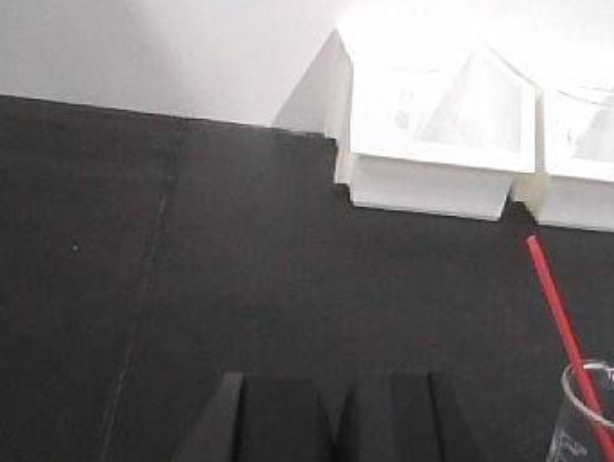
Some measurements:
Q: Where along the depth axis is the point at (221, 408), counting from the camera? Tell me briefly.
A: Roughly 10.6 cm.
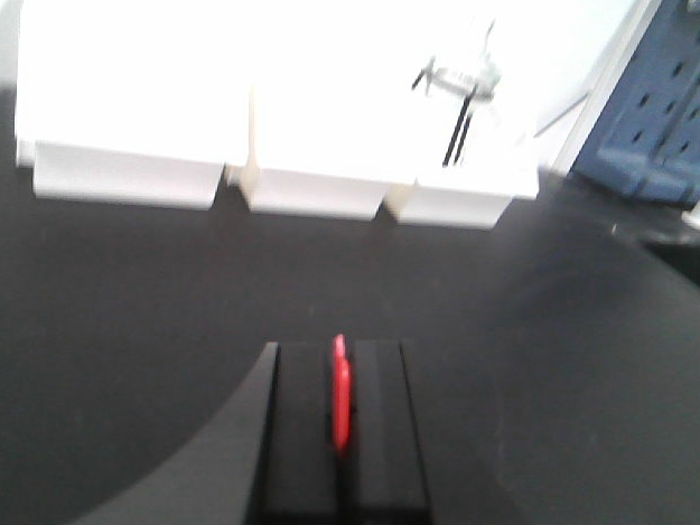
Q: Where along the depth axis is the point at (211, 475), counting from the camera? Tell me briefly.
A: Roughly 7.2 cm.
